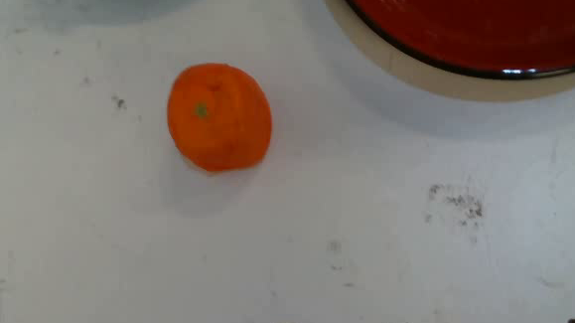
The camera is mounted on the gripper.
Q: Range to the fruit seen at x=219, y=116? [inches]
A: ~13.6 in
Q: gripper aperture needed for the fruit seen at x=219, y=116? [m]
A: ~0.066 m
